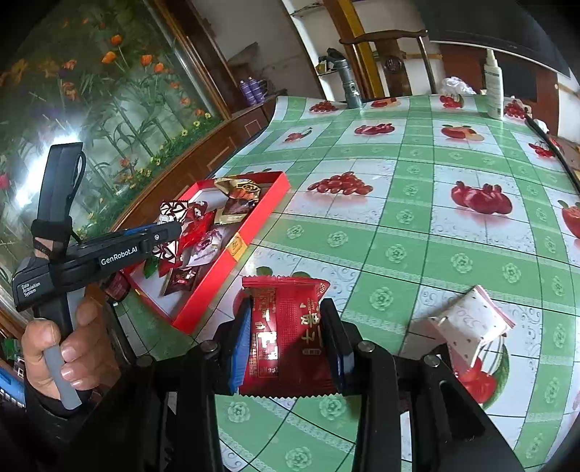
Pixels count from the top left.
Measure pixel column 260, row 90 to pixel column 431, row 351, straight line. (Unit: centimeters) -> 172.2cm
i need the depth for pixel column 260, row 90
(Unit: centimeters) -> 132.8cm
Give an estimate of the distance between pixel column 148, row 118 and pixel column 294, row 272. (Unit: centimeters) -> 131.0cm
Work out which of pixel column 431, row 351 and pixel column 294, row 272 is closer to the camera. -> pixel column 431, row 351
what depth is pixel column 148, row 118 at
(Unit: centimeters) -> 94.6cm
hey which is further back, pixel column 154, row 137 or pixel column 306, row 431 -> pixel column 154, row 137
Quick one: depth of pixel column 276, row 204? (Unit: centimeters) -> 32.0cm
